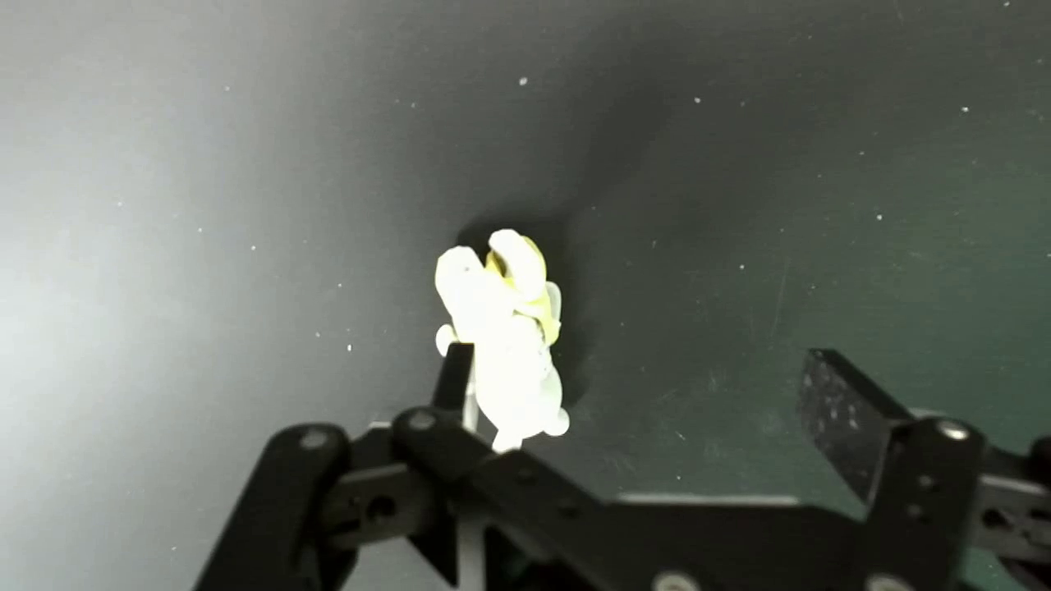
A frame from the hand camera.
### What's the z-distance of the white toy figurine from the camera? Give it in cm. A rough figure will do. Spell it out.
twenty-one centimetres

